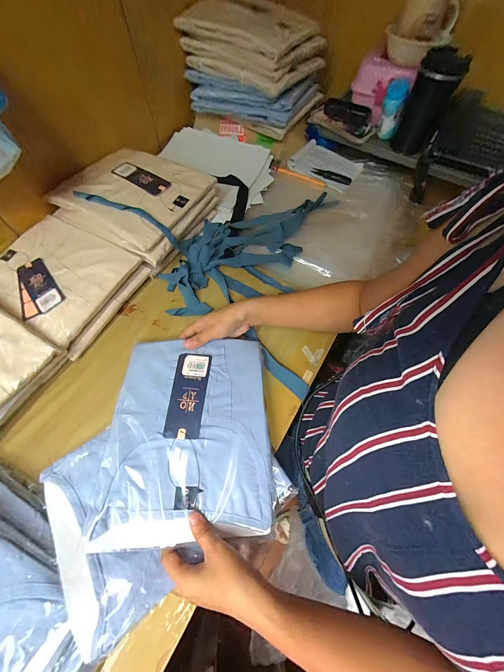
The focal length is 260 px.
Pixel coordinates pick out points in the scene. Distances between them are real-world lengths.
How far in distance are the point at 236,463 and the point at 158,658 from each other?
209 millimetres

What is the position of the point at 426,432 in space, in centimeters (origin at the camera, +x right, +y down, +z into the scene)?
(11.6, 6.4, 17.2)

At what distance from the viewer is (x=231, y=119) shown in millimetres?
656

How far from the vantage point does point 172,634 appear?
0.929 feet

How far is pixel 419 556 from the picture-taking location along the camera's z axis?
0.17 m

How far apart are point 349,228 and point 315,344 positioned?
0.920ft

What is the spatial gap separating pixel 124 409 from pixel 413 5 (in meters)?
0.86

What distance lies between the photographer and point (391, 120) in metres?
0.59

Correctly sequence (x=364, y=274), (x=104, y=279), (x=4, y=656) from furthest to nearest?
(x=364, y=274) → (x=104, y=279) → (x=4, y=656)

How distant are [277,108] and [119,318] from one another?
0.59 m

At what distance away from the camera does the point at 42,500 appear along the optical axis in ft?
1.04

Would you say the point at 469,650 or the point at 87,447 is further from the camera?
the point at 87,447

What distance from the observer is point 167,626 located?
287 mm

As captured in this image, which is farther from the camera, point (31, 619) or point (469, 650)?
point (31, 619)

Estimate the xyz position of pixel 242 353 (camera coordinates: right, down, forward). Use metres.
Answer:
(-0.014, 0.027, 0.400)

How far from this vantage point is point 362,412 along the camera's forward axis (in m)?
0.21

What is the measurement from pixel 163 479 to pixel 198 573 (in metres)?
0.10

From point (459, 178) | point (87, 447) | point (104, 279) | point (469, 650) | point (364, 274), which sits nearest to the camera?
point (469, 650)

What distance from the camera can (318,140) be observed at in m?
0.67

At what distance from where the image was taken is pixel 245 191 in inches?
23.28

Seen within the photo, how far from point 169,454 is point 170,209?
1.371 feet

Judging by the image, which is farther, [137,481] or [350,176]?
[350,176]

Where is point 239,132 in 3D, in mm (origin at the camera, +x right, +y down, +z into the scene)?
(-34, -540, 683)
